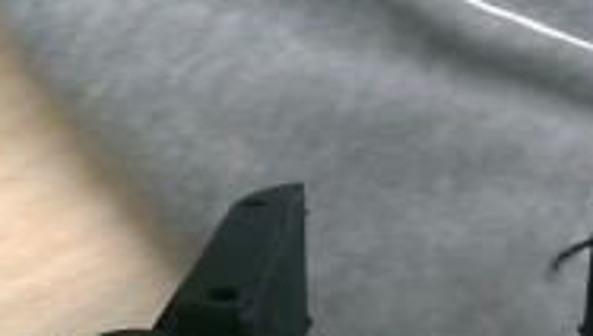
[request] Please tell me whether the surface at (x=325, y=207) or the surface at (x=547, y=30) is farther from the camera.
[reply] the surface at (x=547, y=30)
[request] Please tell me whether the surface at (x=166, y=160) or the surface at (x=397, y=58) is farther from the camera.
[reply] the surface at (x=397, y=58)
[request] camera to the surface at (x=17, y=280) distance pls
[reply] 13.0cm
